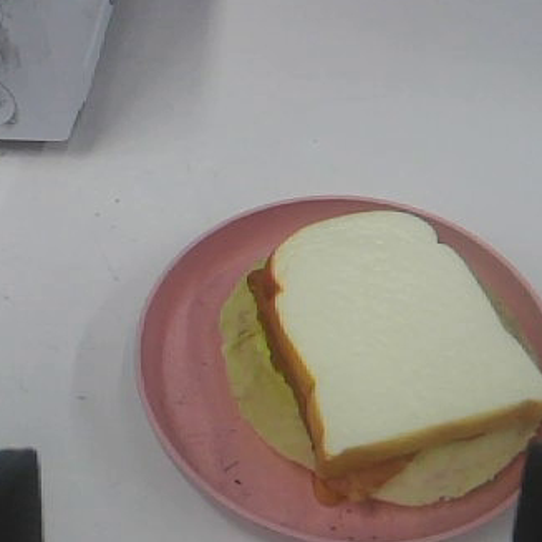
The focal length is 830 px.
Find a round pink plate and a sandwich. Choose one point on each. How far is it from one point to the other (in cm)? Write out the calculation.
Round pink plate: at (208, 440), depth ≈ 39.4 cm
Sandwich: at (377, 365), depth ≈ 36.9 cm
Offset in the image plane ≈ 8.6 cm
Depth offset = 39.4 - 36.9 = 2.5 cm
Straight-line distance = √(offset in the image plane² + depth offset²) = √(8.6² + 2.5²) = 9.0 cm
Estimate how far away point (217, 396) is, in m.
0.408
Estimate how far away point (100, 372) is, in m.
0.427
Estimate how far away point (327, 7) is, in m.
0.658
